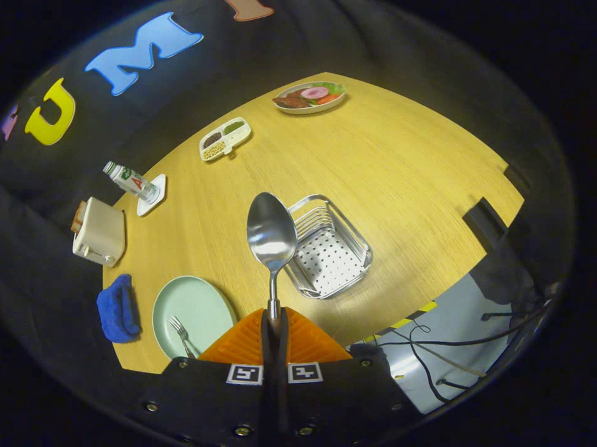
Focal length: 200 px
Q1. Which lies at the greater depth: the spoon at (x=271, y=236) or the table at (x=402, y=167)?
A1. The table, by depth.

Q2. What depth does the camera see the plate at (x=193, y=307) at?
A2. Estimated at 0.285 m.

Q3. Looking at this photo, what's the depth of the point at (x=321, y=133)?
A3. About 0.391 m from the camera.

Q4. Next, the distance between the spoon at (x=271, y=236) and the table at (x=402, y=167).
A4. About 0.267 m, straight-line.

